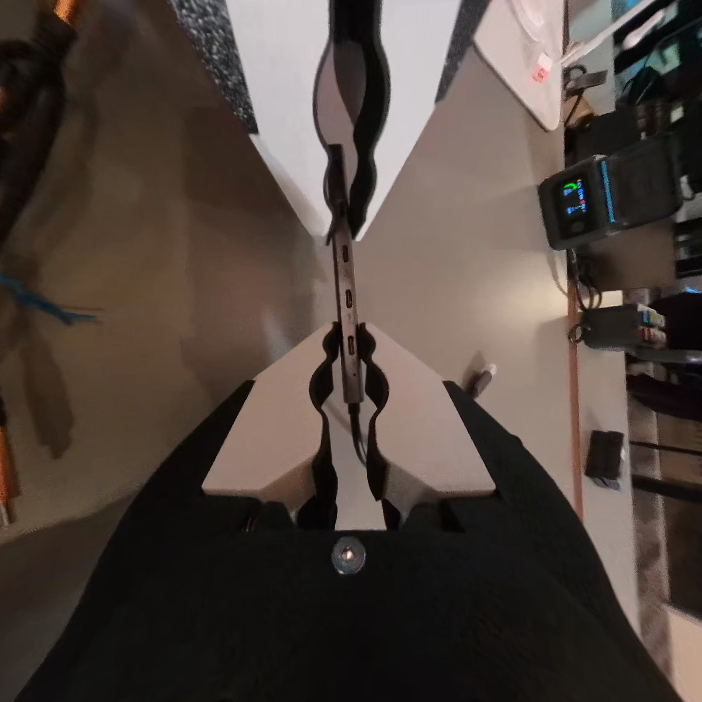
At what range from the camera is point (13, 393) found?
4.00 inches

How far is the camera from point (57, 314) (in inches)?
4.23

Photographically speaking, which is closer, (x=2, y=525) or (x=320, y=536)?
(x=320, y=536)

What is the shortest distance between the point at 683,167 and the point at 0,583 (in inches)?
78.53

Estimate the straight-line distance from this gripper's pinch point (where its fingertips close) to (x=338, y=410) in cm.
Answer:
5.1

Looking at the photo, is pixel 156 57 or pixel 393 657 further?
pixel 156 57

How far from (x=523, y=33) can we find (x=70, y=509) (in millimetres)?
513

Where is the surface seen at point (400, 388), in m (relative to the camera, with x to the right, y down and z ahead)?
(0.016, 0.012, 0.093)

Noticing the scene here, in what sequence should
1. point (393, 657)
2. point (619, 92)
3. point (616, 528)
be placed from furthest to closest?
point (619, 92)
point (616, 528)
point (393, 657)

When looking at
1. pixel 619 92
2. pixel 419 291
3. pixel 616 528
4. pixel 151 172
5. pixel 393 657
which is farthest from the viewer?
pixel 619 92

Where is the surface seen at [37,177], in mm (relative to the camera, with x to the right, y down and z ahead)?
(-102, -57, 96)

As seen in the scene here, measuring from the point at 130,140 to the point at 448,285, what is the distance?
202 mm

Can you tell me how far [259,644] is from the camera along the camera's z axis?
0.041 metres

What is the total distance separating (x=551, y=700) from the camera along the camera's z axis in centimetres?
3.7

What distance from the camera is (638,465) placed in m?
2.506

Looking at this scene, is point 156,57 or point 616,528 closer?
point 156,57

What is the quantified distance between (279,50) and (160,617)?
0.122m

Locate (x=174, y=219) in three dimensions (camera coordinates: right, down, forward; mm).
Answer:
(-78, -58, 131)

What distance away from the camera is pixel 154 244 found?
12.6 centimetres

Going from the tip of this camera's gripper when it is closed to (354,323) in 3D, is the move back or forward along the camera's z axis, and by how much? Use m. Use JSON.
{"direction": "back", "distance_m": 0.019}

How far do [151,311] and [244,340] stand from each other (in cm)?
4.0

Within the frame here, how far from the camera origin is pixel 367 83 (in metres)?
0.105

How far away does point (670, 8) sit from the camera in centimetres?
141.1

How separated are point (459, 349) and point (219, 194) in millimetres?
189

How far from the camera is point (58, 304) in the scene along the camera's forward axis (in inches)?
4.29

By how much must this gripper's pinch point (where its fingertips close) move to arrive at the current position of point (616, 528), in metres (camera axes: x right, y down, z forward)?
(0.339, 0.240, 0.222)

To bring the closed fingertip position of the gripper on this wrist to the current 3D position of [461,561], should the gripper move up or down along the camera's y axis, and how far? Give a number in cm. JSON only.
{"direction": "down", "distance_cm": 4.9}
